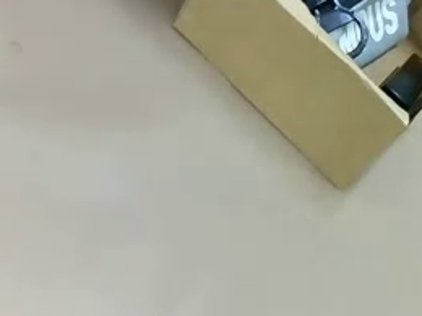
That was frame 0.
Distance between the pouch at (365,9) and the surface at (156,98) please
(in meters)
0.171 m
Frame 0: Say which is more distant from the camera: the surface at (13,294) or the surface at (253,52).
The surface at (253,52)
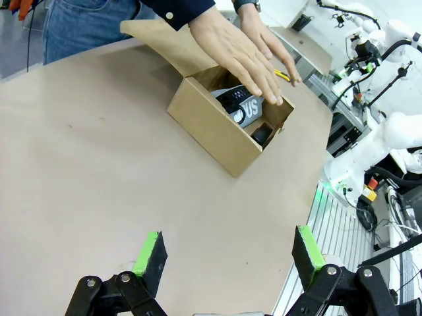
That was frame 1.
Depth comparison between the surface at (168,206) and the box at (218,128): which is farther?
The box at (218,128)
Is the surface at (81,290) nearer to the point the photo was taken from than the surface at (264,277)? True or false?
True
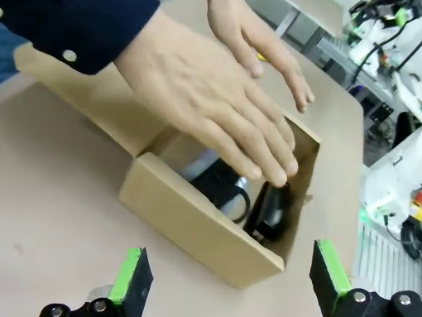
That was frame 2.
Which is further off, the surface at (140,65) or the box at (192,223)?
The box at (192,223)
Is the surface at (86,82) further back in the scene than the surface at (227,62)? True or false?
True
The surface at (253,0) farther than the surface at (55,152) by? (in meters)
2.384 m
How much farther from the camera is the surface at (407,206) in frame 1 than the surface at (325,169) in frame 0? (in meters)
0.472 m
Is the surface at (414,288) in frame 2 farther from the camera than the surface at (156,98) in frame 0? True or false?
True
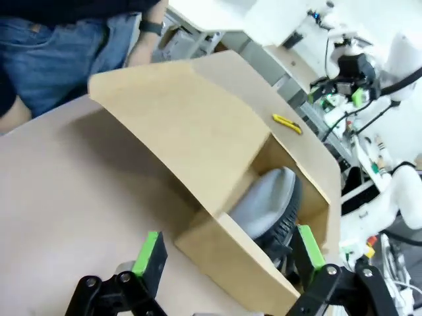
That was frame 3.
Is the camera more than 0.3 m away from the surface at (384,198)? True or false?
True
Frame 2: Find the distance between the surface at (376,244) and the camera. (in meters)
0.713 m
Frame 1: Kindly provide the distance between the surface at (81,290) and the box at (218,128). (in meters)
0.346 m
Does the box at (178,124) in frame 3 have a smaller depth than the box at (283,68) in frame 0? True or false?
True
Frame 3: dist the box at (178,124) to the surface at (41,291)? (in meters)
0.233 m
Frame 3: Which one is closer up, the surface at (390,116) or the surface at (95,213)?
The surface at (95,213)
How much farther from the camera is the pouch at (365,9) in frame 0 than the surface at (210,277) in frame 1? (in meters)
0.115 m
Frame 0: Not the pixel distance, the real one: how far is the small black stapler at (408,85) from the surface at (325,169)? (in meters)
0.109 m
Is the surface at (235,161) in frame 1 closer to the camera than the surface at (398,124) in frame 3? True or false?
True
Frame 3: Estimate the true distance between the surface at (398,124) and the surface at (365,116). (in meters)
0.770 m
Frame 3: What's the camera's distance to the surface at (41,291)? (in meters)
0.158 m
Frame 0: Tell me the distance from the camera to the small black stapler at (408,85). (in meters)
0.463 m
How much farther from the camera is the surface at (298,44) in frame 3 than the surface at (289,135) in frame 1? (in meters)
1.847 m
